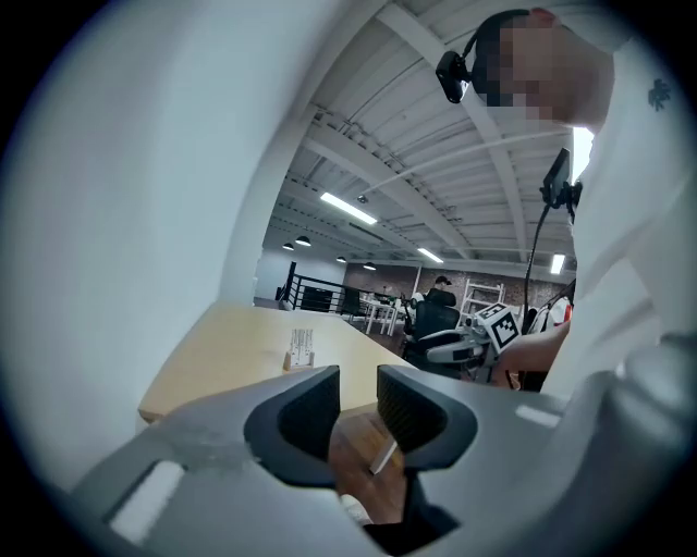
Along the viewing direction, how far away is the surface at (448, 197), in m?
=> 2.66m
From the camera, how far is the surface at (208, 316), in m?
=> 0.68m
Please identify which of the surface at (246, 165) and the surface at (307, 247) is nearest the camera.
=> the surface at (246, 165)
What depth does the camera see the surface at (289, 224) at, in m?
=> 4.21m
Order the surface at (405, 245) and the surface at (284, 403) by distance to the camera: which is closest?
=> the surface at (284, 403)
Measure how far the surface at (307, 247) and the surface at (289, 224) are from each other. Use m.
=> 0.81m
